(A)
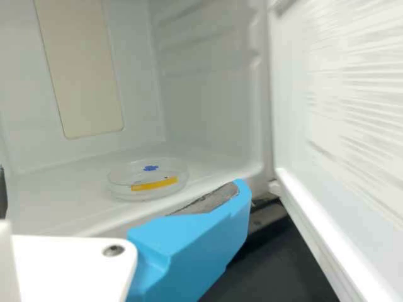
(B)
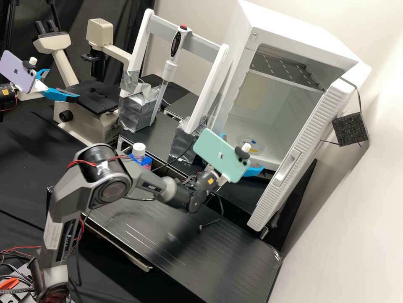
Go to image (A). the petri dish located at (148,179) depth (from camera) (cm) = 38
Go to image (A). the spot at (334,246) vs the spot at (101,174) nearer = spot at (334,246)
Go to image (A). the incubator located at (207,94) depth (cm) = 41
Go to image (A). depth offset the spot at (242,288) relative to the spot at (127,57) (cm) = -27
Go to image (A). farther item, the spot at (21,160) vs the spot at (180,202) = spot at (21,160)
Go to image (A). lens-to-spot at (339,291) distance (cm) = 19
